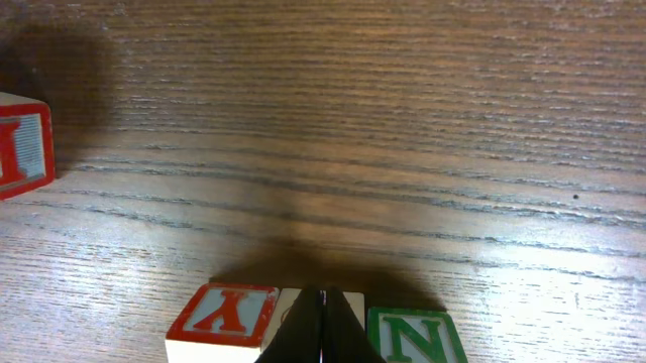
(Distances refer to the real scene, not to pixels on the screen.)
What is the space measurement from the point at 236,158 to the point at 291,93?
0.03 m

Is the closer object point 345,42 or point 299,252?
point 345,42

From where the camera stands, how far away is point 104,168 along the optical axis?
11.6 cm

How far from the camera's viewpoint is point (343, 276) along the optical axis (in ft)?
0.39

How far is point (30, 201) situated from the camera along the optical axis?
0.406 feet

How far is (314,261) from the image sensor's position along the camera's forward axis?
0.385 ft

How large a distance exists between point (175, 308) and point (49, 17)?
0.11m

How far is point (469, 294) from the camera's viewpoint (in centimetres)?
11.5

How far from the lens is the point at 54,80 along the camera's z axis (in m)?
0.11

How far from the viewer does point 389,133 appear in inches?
4.02

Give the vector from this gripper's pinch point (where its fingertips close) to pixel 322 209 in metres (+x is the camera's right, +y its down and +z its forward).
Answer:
(0.001, -0.025, 0.016)

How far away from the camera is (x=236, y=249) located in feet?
0.39

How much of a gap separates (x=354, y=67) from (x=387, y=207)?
4.6cm

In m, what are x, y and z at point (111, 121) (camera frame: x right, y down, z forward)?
(-0.071, -0.020, 0.111)

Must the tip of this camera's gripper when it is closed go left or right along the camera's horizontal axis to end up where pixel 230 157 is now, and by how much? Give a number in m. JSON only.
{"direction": "left", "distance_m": 0.030}

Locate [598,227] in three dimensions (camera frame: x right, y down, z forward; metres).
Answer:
(0.088, 0.015, 0.103)

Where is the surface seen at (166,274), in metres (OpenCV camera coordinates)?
(-0.060, 0.037, 0.127)

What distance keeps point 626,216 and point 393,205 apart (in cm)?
7.2

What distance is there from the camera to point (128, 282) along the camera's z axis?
0.13 m

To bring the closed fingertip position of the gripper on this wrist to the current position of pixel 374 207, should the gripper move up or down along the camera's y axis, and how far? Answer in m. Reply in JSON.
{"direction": "up", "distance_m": 0.026}

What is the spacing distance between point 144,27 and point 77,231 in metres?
0.08

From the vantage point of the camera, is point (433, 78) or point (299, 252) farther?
point (299, 252)

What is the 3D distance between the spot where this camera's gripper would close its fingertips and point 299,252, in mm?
25
